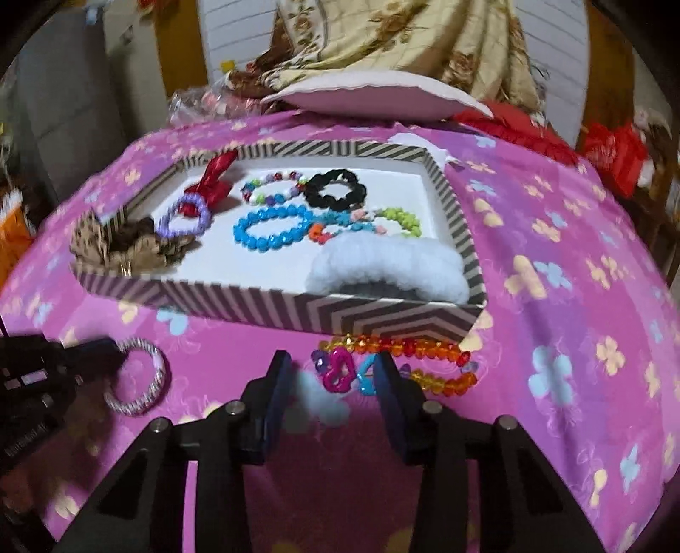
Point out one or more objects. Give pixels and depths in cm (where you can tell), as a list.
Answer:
- tray [340,314]: 12.4 cm
- faceted orange bracelet [425,348]

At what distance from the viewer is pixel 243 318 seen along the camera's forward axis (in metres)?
0.15

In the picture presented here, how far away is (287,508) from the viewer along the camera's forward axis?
0.09m

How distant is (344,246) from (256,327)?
0.234ft

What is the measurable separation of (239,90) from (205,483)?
3.400ft

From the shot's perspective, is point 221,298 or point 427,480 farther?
point 221,298

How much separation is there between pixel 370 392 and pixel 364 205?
16.7 cm

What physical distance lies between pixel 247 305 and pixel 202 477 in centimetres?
9.4

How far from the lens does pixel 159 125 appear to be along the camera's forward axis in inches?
43.86

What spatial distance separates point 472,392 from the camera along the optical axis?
0.12m

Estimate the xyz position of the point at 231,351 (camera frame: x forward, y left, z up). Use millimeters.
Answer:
(141, 56, -35)

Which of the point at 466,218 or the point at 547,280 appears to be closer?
the point at 547,280

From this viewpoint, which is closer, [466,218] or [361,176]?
[466,218]

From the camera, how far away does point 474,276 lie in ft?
0.40

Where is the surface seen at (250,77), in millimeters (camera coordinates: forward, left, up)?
(712, 296, 813)

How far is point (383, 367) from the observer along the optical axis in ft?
0.34

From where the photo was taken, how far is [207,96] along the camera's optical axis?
28.60 inches

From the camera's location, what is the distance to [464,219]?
150 mm
